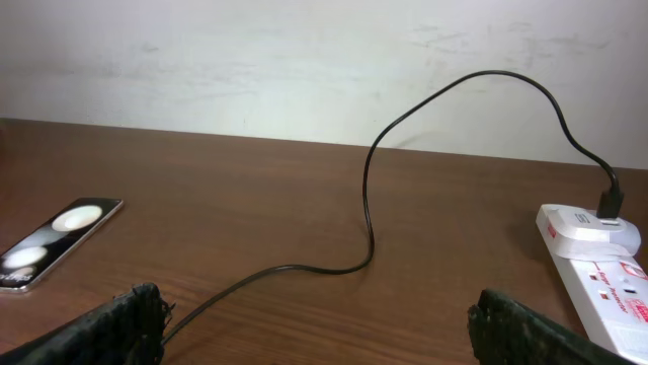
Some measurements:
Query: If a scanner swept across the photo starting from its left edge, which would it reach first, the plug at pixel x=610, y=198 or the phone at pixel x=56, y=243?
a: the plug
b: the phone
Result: b
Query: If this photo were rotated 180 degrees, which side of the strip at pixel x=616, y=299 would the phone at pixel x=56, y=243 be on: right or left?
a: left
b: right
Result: b
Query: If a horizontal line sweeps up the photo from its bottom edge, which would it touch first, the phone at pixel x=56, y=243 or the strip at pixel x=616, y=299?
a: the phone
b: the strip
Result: b
